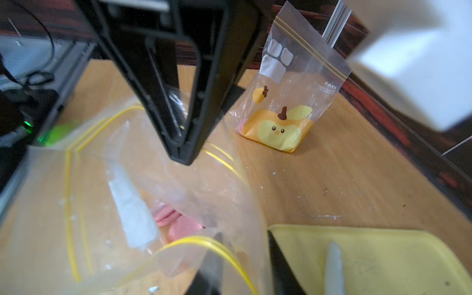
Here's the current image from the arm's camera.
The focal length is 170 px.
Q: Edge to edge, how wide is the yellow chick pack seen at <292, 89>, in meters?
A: I'd estimate 0.153 m.
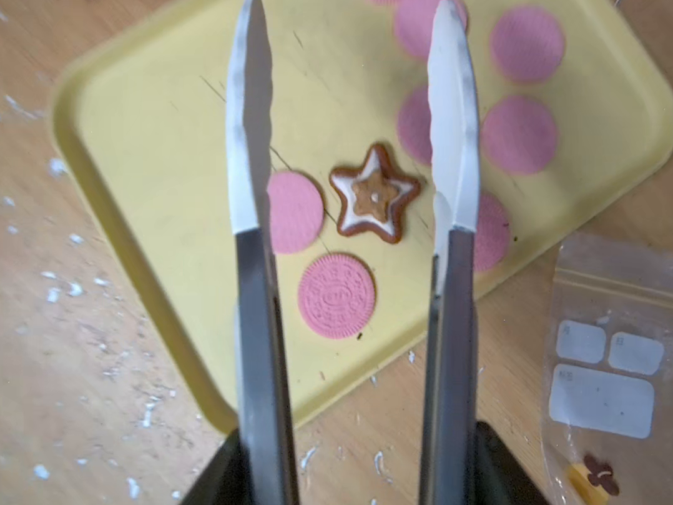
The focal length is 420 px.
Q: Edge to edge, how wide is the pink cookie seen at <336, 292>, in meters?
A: I'd estimate 0.042 m.
